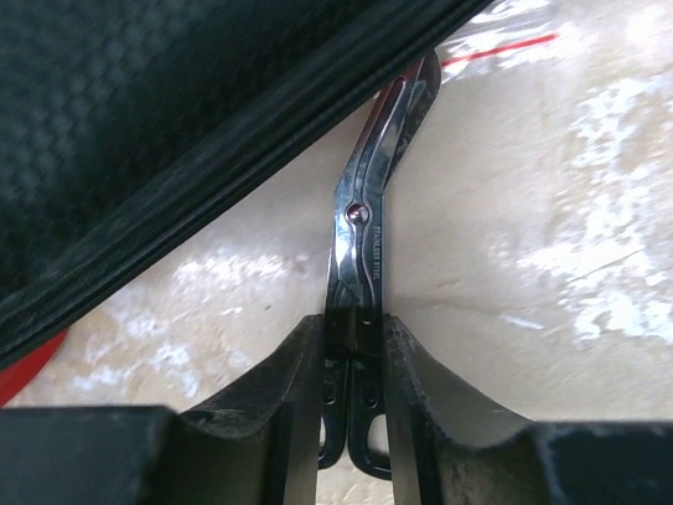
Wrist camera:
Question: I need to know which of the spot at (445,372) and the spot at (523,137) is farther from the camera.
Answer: The spot at (523,137).

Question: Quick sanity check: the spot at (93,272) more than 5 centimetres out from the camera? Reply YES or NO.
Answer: YES.

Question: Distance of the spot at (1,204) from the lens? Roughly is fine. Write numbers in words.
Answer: Seven centimetres.

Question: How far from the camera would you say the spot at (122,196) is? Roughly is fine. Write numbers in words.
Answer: Eight centimetres.

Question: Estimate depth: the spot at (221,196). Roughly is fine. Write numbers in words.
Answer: Eight centimetres.

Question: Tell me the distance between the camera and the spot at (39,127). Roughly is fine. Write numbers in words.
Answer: Seven centimetres.

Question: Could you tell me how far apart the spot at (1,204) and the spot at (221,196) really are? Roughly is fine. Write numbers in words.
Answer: Three centimetres.

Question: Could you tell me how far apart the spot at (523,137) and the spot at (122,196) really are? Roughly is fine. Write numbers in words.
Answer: Ten centimetres.

